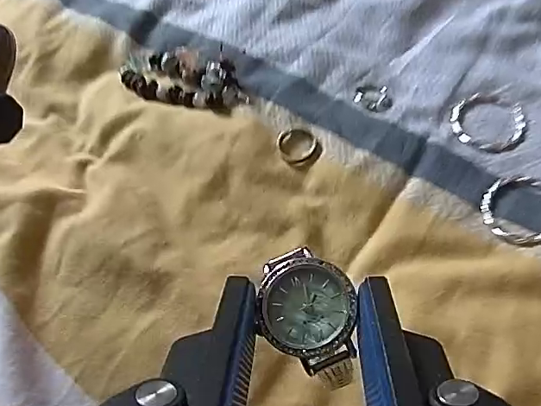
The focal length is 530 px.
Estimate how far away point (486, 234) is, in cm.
23.5
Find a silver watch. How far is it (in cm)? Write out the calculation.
Location: (308, 314)
Endpoints: (305, 370), (309, 249)
Span in pixels = √((309 − 305)² + (370 − 249)²) = 121 px
Actual span ≈ 2.9 cm
Distance from the camera = focal length × actual span ÷ span in pixels = 530 × 2.9 ÷ 121 = 12.7 cm
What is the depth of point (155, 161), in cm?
27.5
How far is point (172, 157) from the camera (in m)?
0.275
